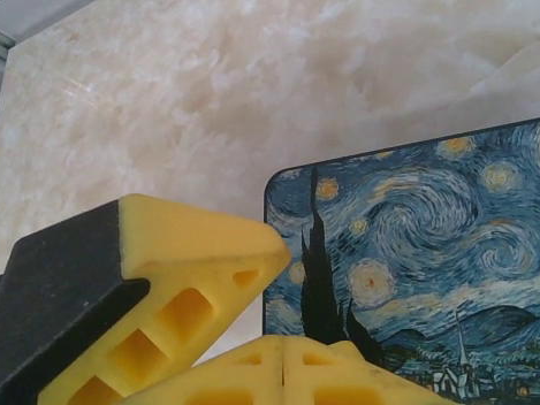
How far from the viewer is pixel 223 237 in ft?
0.33

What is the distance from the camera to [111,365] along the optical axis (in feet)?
0.27

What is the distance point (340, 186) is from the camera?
0.786ft

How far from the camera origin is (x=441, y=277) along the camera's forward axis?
0.662ft

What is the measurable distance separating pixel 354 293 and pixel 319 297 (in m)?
0.02

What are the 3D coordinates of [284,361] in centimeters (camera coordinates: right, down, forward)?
(0.3, 2.8, 7.9)

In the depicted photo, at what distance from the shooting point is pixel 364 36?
34.7 cm

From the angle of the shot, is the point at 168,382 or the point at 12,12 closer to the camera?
the point at 168,382

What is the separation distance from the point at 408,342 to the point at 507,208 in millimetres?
74

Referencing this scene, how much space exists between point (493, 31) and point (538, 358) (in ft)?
0.71

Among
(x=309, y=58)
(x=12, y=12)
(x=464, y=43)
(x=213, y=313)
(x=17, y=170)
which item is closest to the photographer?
(x=213, y=313)

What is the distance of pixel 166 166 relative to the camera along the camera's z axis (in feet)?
1.38

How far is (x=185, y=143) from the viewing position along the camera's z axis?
16.38 inches

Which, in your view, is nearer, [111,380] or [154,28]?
[111,380]

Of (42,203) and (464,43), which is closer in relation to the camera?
(464,43)

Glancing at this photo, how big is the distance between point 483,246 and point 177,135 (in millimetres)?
302

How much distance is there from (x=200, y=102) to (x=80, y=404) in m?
0.36

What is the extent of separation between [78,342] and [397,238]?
0.552ft

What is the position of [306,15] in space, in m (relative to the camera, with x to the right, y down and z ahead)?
(0.032, -0.161, 0.382)

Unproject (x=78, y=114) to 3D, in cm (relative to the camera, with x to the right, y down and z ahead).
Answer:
(-21.8, -10.1, 51.8)

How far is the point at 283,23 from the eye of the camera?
0.39m

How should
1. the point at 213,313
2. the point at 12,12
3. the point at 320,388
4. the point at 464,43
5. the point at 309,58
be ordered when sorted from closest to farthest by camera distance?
the point at 320,388 < the point at 213,313 < the point at 464,43 < the point at 309,58 < the point at 12,12

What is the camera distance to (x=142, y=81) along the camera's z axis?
18.68 inches
